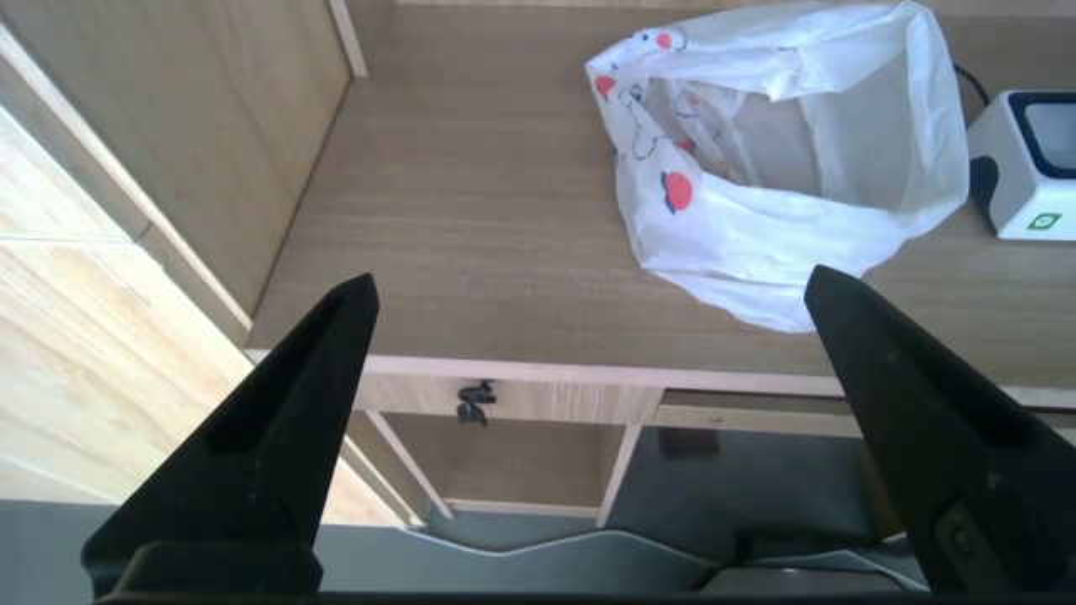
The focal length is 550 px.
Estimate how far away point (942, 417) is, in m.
0.084
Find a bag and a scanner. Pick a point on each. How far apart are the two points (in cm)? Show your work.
Bag: pixel (774, 152), depth ≈ 50.1 cm
Scanner: pixel (1034, 160), depth ≈ 41.7 cm
Gap in the image plane ≈ 16.9 cm
Depth gap = 50.1 - 41.7 = 8.4 cm
Distance = sqrt(gap in the image plane^2 + depth gap^2) = sqrt(16.9^2 + 8.4^2) = 18.9 cm
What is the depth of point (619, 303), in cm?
42.1
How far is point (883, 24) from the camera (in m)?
0.444
